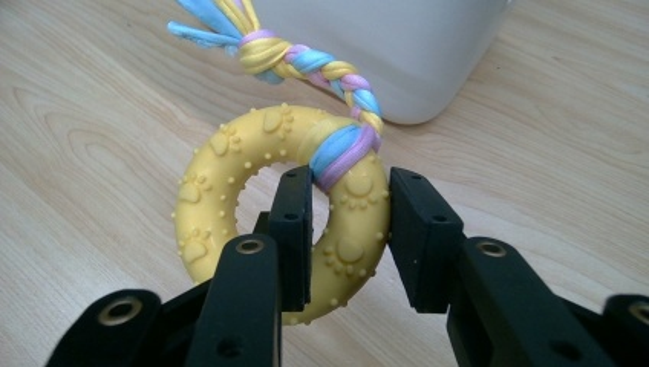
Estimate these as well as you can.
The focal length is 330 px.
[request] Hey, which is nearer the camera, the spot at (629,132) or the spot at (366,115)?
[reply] spot at (366,115)
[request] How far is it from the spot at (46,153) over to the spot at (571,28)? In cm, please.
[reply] 45.1
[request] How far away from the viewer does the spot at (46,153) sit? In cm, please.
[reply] 24.4
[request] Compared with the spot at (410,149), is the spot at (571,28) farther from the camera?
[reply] yes
